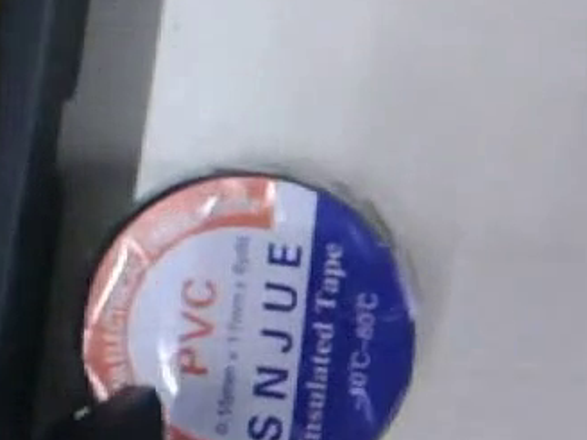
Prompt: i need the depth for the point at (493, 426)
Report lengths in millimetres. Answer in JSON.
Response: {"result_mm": 147}

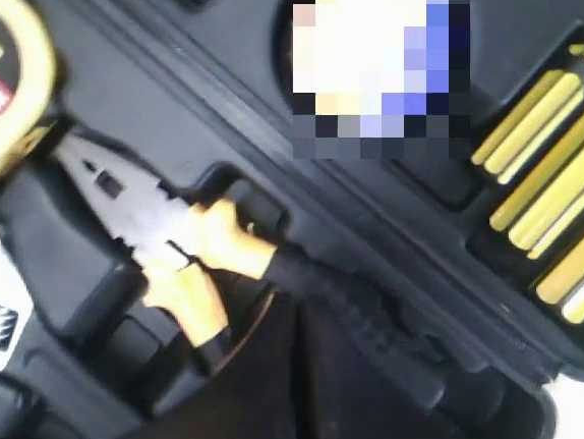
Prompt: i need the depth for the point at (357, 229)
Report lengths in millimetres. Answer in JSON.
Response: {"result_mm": 167}

